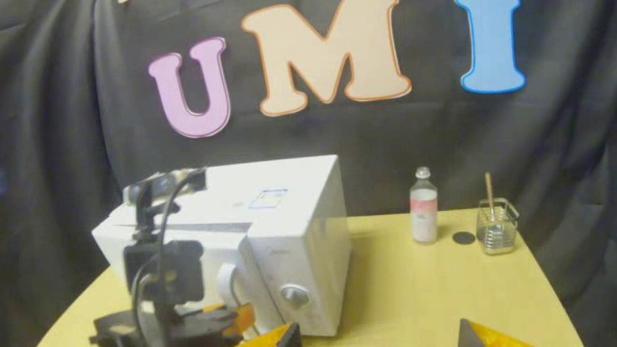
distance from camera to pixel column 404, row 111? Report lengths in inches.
I'd estimate 27 in.
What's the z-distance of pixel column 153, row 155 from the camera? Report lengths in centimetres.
It's about 93 cm away.
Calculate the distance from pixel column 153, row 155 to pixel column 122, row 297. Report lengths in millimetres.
~507 mm
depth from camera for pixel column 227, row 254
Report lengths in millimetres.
Approximately 364 mm.
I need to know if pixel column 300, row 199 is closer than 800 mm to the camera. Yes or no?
Yes.
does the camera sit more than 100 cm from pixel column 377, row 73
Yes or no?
No.
